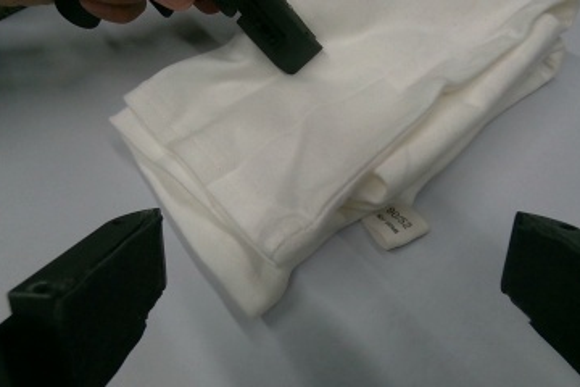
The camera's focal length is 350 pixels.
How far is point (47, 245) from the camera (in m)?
0.169
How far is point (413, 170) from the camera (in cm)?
13.0
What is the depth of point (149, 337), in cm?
14.1
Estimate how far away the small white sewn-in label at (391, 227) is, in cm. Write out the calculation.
Actual size ≈ 2.1 cm
Endpoints: (374, 236), (417, 214)
Apparent size = sqrt((417 - 374)^2 + (236 - 214)^2) = 48 px
Depth = focal length * actual size / apparent size = 350 * 2.1 / 48 = 15.3 cm
